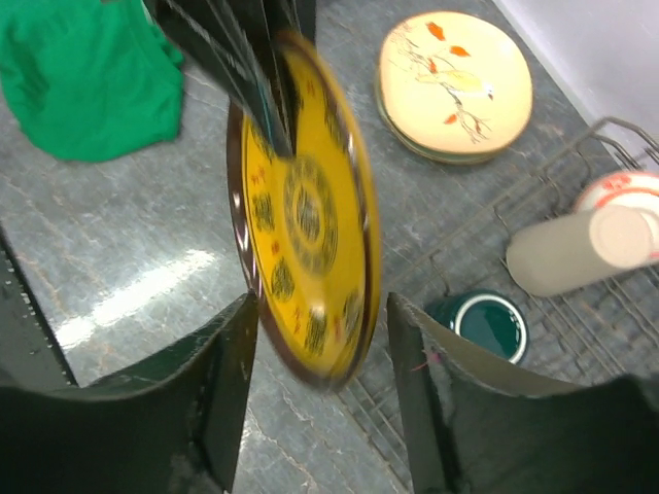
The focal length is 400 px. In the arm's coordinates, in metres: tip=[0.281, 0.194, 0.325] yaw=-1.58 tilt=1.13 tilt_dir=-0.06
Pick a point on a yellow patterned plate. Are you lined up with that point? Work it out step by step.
Yellow patterned plate: pixel (303, 210)
Where the gripper would land if lowered vertically: (313, 316)
Error right in the picture ≈ -0.006 m
Error up in the picture ≈ 0.048 m
Picture right, in the arm's axes = (cos(yaw), sin(yaw)) = (cos(-1.58), sin(-1.58)) = (-0.009, -1.000)
Picture up, in the arm's axes = (-sin(yaw), cos(yaw)) = (1.000, -0.009)
Move = error right × picture right + error up × picture up = -0.006 × (-0.009, -1.000) + 0.048 × (1.000, -0.009) = (0.048, 0.006) m
Target = tip + move = (0.281, 0.194) + (0.048, 0.006) = (0.329, 0.200) m
Distance to move = √(0.048² + 0.006²) = 0.048 m
Lined up (within 0.02 m)? 0.048 ≥ 0.02, so no
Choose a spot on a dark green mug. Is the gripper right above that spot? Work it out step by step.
Dark green mug: pixel (481, 316)
Where the gripper would land if lowered vertically: (313, 316)
Error right in the picture ≈ 0.169 m
Error up in the picture ≈ 0.016 m
Picture right, in the arm's axes = (cos(yaw), sin(yaw)) = (cos(-1.58), sin(-1.58)) = (-0.009, -1.000)
Picture up, in the arm's axes = (-sin(yaw), cos(yaw)) = (1.000, -0.009)
Move = error right × picture right + error up × picture up = 0.169 × (-0.009, -1.000) + 0.016 × (1.000, -0.009) = (0.014, -0.169) m
Target = tip + move = (0.281, 0.194) + (0.014, -0.169) = (0.295, 0.025) m
Distance to move = √(0.014² + (-0.169)²) = 0.170 m
Lined up (within 0.02 m)? 0.170 ≥ 0.02, so no
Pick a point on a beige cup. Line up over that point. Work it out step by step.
Beige cup: pixel (557, 256)
Where the gripper would land if lowered vertically: (313, 316)
Error right in the picture ≈ 0.256 m
Error up in the picture ≈ 0.075 m
Picture right, in the arm's axes = (cos(yaw), sin(yaw)) = (cos(-1.58), sin(-1.58)) = (-0.009, -1.000)
Picture up, in the arm's axes = (-sin(yaw), cos(yaw)) = (1.000, -0.009)
Move = error right × picture right + error up × picture up = 0.256 × (-0.009, -1.000) + 0.075 × (1.000, -0.009) = (0.073, -0.257) m
Target = tip + move = (0.281, 0.194) + (0.073, -0.257) = (0.354, -0.063) m
Distance to move = √(0.073² + (-0.257)²) = 0.267 m
Already lined up (within 0.02 m)? 0.267 ≥ 0.02, so no
